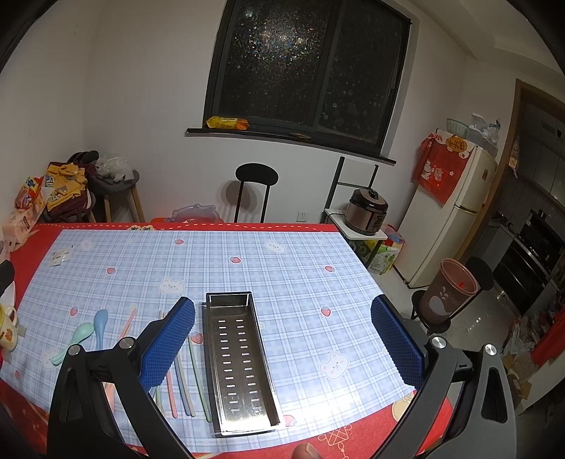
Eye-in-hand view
Q: Of the steel tray seen at (240,360) and the black stool seen at (257,175), which sits deeper in the scene?
A: black stool
Q: Of the spot at (155,301) and the spot at (315,152), which sits deeper in the scene?
A: spot at (315,152)
Q: Of the spot at (264,232) and the spot at (273,110), which sits deeper in the scene?
A: spot at (273,110)
Q: Of the spot at (182,128) and the spot at (343,95), which sits deeper in the scene?
A: spot at (343,95)
Q: how far is it the steel tray seen at (240,360) to the black stool seen at (257,175)
Give it in centimetres. Leave out the unit.
A: 102
Q: Need depth of the spot at (328,84) from the camera. Give it in centimetres. Leave out the unit.
A: 123
